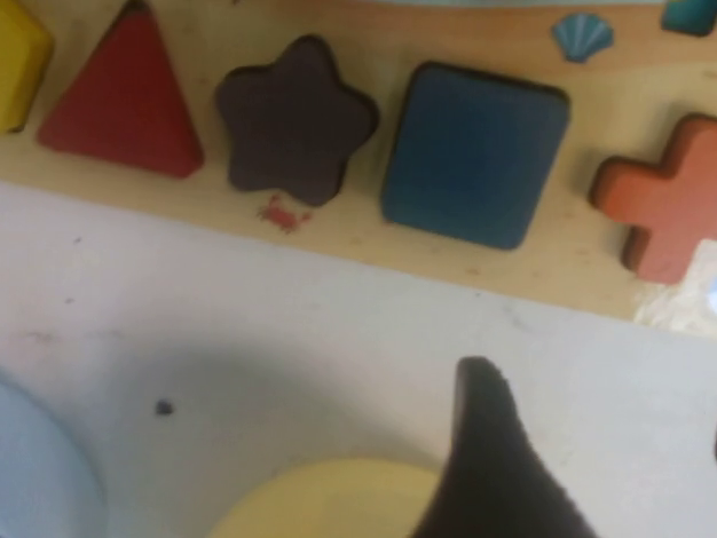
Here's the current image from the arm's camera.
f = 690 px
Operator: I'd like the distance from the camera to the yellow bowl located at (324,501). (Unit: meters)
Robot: 0.193 m
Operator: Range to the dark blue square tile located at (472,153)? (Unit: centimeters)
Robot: 14.9 cm
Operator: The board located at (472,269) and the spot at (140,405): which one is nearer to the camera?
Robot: the board located at (472,269)
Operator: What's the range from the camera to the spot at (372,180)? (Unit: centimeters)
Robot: 16.0 cm
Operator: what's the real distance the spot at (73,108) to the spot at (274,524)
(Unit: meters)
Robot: 0.123 m
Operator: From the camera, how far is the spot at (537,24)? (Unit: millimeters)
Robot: 144 mm
